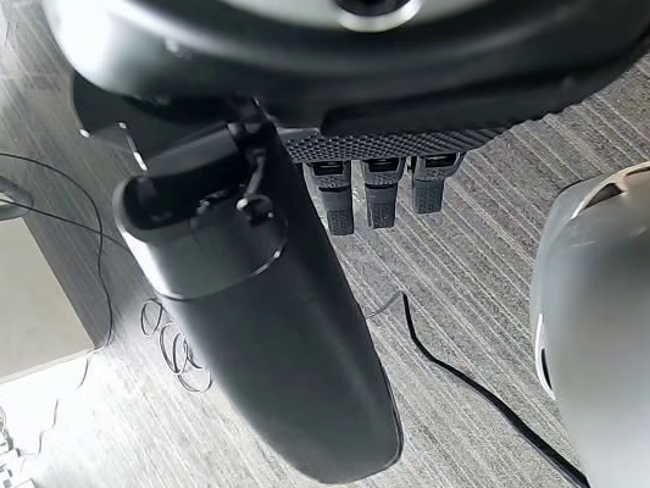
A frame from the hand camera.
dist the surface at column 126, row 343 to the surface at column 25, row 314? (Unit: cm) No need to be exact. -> 40 centimetres
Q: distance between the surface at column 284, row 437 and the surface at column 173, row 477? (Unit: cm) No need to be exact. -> 141 centimetres
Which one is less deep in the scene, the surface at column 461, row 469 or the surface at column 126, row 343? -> The surface at column 461, row 469
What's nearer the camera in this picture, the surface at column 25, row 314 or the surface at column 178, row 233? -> The surface at column 178, row 233
